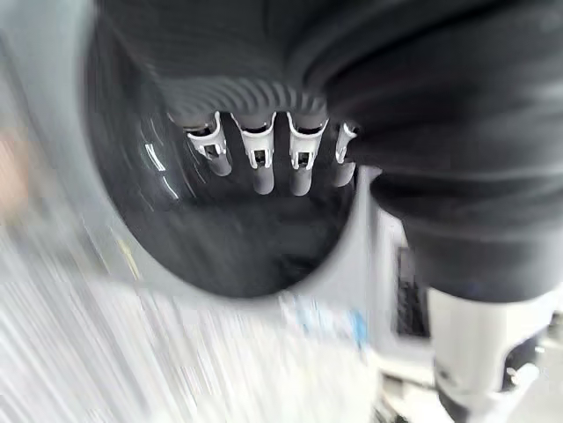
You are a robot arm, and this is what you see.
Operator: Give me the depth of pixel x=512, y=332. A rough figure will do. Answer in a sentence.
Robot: The distance from the camera to pixel x=512, y=332 is 6 cm.
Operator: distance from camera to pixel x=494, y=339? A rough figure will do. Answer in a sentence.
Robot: The scene depth at pixel x=494, y=339 is 7 cm.
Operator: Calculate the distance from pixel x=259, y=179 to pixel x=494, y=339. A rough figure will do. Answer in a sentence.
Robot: As the crow flies, pixel x=259, y=179 to pixel x=494, y=339 is 14 cm.
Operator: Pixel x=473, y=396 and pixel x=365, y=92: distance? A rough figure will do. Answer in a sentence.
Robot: Between pixel x=473, y=396 and pixel x=365, y=92, the distance is 9 cm.
